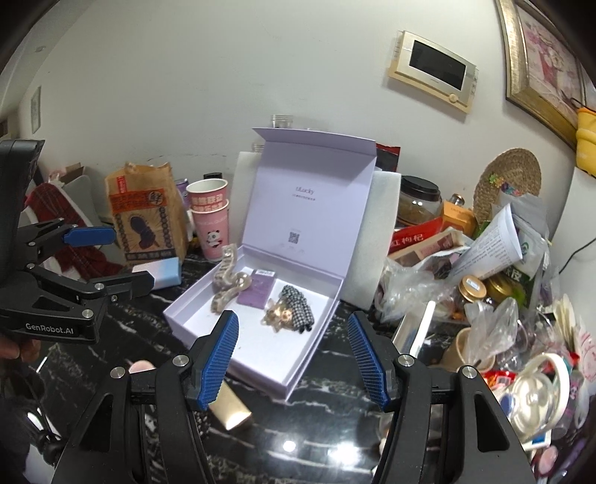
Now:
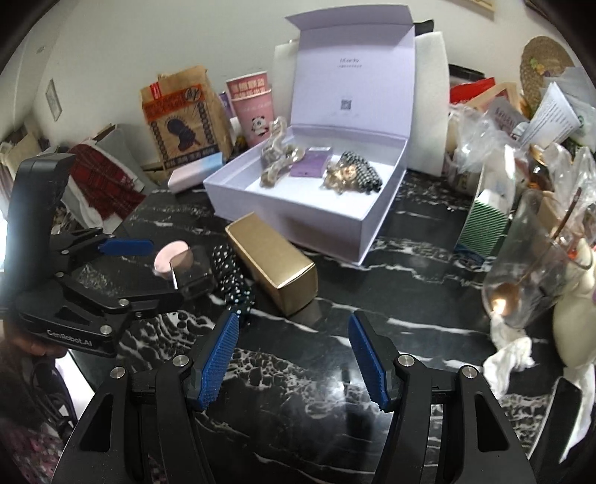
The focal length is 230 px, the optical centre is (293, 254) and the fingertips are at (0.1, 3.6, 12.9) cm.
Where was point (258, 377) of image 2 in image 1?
[217, 472]
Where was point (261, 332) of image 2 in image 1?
[216, 444]
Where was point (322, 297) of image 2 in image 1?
[258, 423]
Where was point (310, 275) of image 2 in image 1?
[248, 419]
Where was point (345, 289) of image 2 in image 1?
[275, 418]
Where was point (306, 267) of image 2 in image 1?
[246, 417]
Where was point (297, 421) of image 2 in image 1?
out of view
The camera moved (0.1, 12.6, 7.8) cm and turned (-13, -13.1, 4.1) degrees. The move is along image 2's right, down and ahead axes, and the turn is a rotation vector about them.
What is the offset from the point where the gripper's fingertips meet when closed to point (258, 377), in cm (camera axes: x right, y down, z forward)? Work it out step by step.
Match in image 1: (217, 472)
Lens distortion: too large to triangulate
Depth by eye ≈ 16.8 cm
Right of the camera ≈ -2.9 cm
Down from the camera ≈ 10.2 cm
From the fingertips = (right, down, depth) - fingertips = (-2.9, 10.2, 16.8) - (0.1, 3.6, 12.9) = (-3.0, 6.6, 3.9) cm
Between the fingers? no
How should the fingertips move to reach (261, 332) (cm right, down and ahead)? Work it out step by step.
Match in image 1: (216, 444)
Lens distortion: too large to triangulate
Depth by eye ≈ 19.7 cm
Right of the camera ≈ -2.9 cm
Down from the camera ≈ 7.0 cm
From the fingertips = (right, down, depth) - fingertips = (-2.9, 7.0, 19.7) - (0.1, 3.6, 12.9) = (-3.0, 3.4, 6.8) cm
Between the fingers? no
